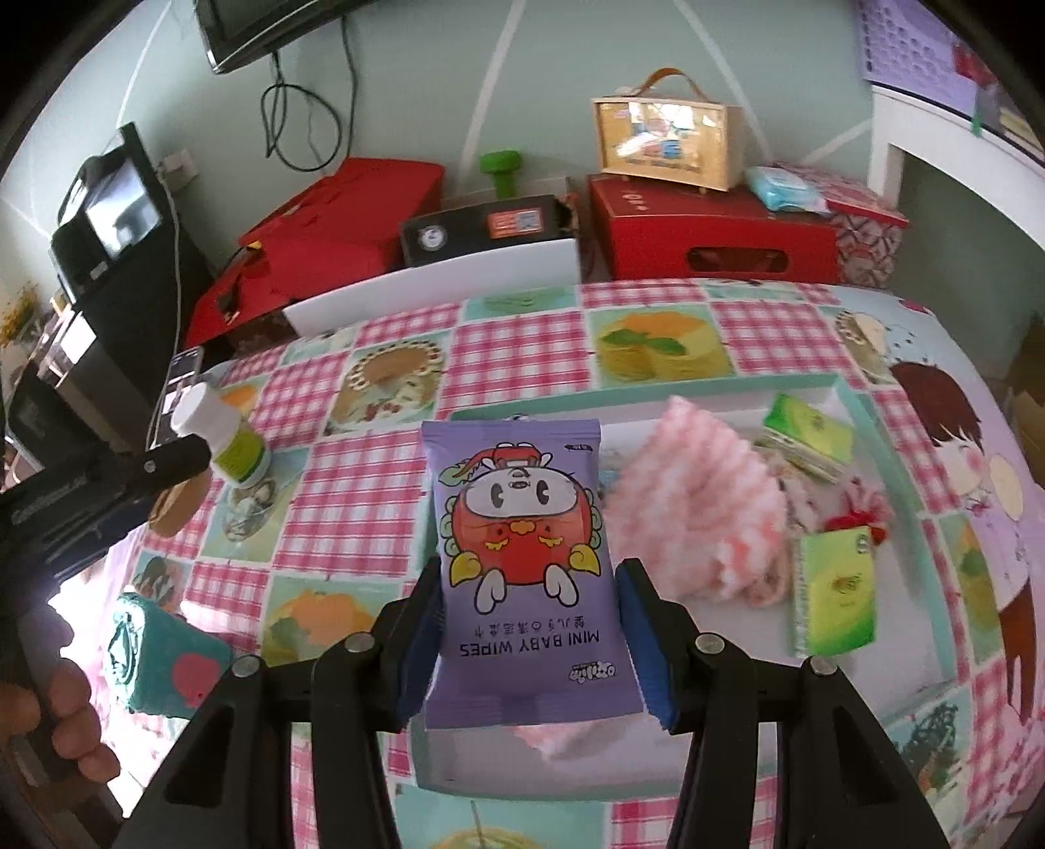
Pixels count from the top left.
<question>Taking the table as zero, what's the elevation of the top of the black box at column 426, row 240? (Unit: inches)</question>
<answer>3.1</answer>
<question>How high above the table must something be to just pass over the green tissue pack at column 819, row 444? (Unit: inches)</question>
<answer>1.1</answer>
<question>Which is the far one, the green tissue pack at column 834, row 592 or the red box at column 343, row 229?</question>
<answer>red box</answer>
